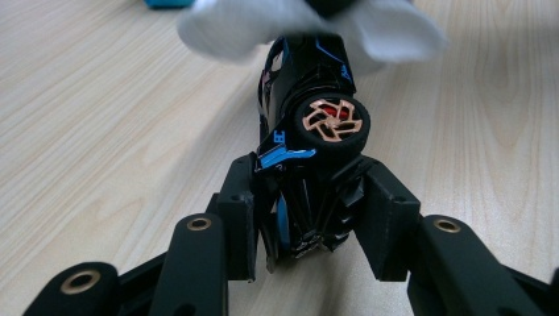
Input: What is the distance between the camera and the black toy car at 310,132?
Output: It's about 2.7 inches away.
Input: How far into the scene is the spot at 281,44, counting from the camera?
Output: About 4.0 inches.
Input: Which has the larger depth value, the spot at 92,107 or the spot at 307,211?
Output: The spot at 92,107, by depth.
Input: closer to camera: the spot at 210,233 or the spot at 292,49?
Output: The spot at 210,233, by the look of it.
